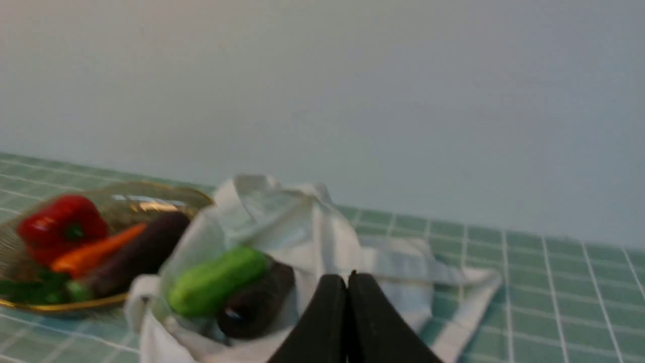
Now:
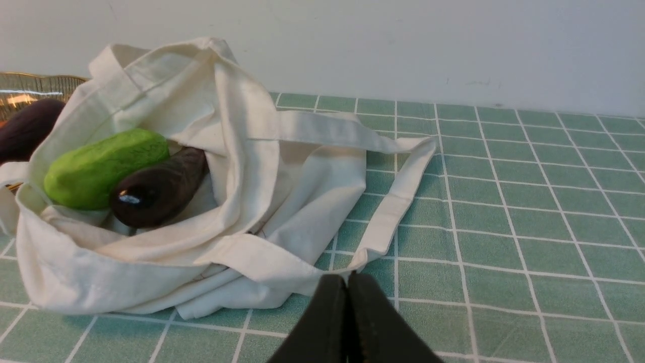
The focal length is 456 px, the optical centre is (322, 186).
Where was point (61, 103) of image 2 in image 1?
[185, 217]
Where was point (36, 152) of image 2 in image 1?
[165, 269]
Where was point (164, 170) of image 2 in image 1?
[263, 288]
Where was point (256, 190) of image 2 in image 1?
hidden
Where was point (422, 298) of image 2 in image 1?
out of view
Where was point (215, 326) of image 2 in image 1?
out of view
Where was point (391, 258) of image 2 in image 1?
out of view
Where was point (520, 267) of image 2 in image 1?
out of view
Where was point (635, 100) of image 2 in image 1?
out of view
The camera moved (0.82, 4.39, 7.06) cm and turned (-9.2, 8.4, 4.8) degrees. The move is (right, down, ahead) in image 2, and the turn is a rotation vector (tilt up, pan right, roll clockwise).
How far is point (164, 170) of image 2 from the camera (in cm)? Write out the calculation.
In image 1: (263, 288)
Lens distortion: small
Corrected for the turn = (263, 288) rotated by (9.2, -8.4, -4.8) degrees = (201, 222)
Parallax in y = 222 − 170 = 52 px
Pixels from centre = 222 − 186 = 36 px
Depth = (focal length × move down − pixels from centre × move ahead) / parallax = (456 × 4.39 − 36 × 7.06) / 52 = (2001.84 − 254.16) / 52 = 1747.68 / 52 = 33.6 cm
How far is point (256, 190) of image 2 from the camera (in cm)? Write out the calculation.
In image 1: hidden, so can't triangulate
Depth by eye ≈ 32.0 cm
